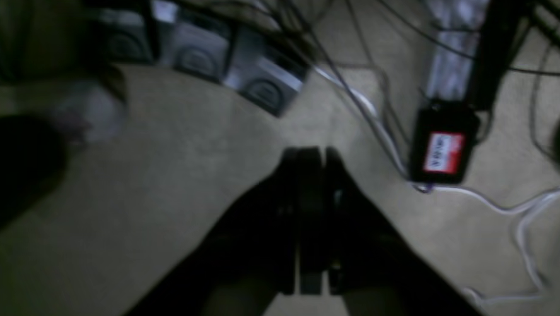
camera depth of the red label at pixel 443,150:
57cm
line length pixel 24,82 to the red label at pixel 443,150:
75cm
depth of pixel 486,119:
61cm
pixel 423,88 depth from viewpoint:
57cm
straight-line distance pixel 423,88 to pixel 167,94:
47cm
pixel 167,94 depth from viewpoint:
67cm
